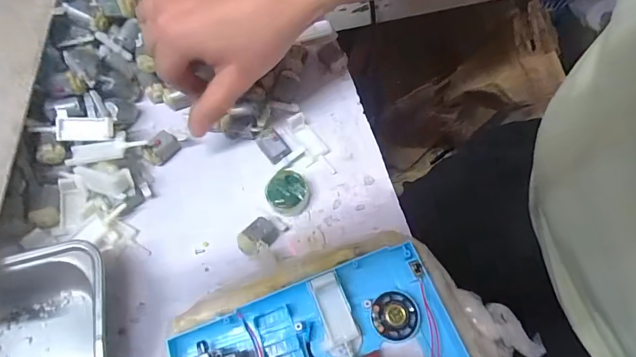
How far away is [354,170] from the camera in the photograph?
12.59 inches

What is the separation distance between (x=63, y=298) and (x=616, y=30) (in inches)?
14.65

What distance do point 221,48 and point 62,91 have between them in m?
0.16

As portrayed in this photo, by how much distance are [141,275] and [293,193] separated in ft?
0.41

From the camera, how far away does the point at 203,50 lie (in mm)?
238

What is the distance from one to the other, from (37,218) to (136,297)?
0.10m

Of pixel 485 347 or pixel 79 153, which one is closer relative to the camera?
pixel 485 347

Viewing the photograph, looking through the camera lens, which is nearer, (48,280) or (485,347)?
(485,347)

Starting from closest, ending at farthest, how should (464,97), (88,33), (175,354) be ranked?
(175,354) < (88,33) < (464,97)

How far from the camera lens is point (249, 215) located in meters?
0.30

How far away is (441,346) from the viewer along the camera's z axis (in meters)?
0.24

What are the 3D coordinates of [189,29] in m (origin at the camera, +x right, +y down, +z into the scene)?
(-0.077, -0.090, 0.229)

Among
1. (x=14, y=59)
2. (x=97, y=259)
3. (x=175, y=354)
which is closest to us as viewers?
(x=175, y=354)

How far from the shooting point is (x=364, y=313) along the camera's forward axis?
24.4cm

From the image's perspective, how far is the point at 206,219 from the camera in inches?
12.02

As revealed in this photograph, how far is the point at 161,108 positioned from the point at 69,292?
166 mm

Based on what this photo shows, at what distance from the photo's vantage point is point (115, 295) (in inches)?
10.83

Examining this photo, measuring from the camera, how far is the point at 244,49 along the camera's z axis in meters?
0.24

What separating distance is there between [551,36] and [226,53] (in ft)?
2.31

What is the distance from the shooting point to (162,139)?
31.5cm

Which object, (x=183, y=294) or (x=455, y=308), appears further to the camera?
(x=183, y=294)

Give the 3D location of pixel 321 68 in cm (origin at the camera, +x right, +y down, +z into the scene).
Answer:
(0.4, -10.3, 35.5)

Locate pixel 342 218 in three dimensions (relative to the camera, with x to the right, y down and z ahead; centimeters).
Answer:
(1.9, 3.2, 30.3)
